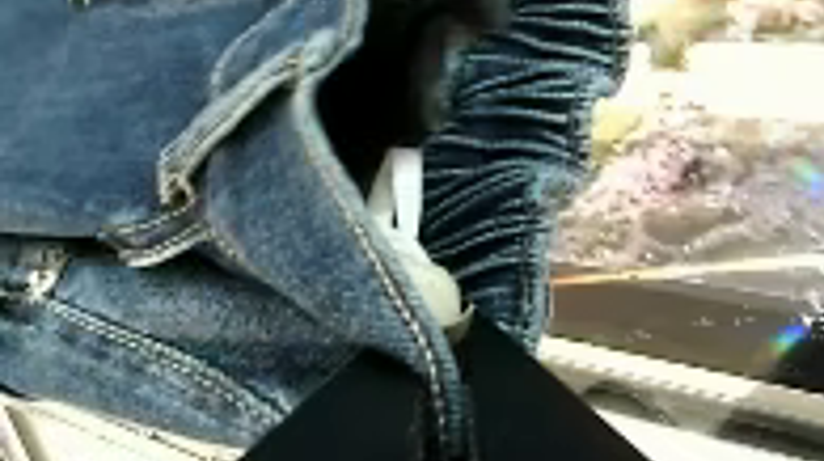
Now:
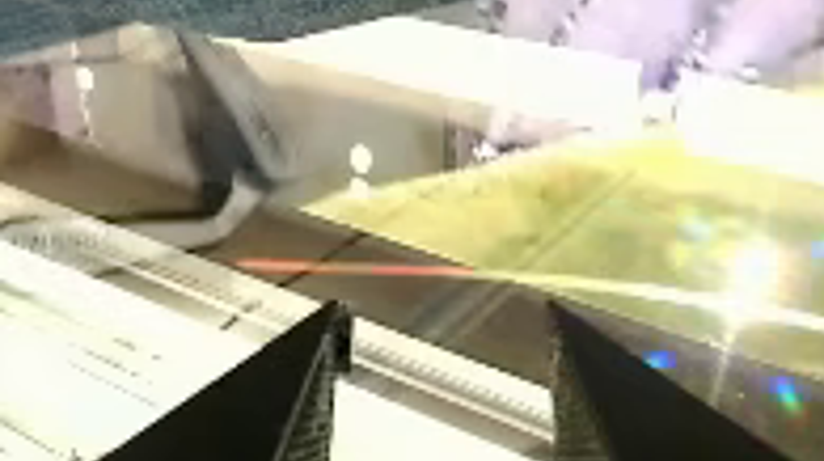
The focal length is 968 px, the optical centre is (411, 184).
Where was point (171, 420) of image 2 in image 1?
on the gripper
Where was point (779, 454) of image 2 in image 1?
on the gripper
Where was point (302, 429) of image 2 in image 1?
on the gripper
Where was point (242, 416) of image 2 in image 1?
on the gripper
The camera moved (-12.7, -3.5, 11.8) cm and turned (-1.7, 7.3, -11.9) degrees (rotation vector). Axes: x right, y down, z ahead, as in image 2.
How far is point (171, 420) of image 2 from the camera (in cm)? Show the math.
In image 1: it moves with the camera, so can't triangulate
Estimated depth ≈ 11.9 cm
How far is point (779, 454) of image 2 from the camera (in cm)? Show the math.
In image 1: it moves with the camera, so can't triangulate
Estimated depth ≈ 11.1 cm
